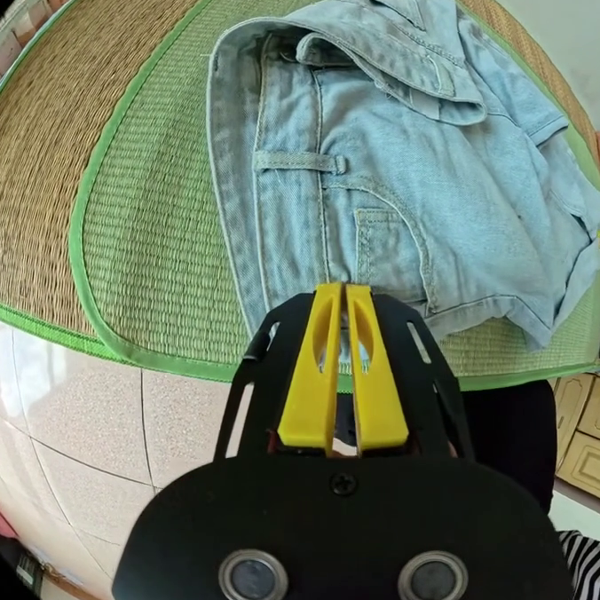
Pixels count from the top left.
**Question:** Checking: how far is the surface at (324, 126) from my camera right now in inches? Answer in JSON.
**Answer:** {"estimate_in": 6.4}

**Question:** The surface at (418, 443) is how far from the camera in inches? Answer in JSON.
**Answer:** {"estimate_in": 2.2}

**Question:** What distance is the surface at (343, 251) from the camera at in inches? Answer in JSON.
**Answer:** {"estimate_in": 6.3}

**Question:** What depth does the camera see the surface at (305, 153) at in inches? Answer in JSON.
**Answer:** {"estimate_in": 6.2}

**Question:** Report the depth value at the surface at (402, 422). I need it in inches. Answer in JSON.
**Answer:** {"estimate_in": 2.4}

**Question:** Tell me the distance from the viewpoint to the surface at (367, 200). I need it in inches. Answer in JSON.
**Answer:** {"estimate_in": 6.4}

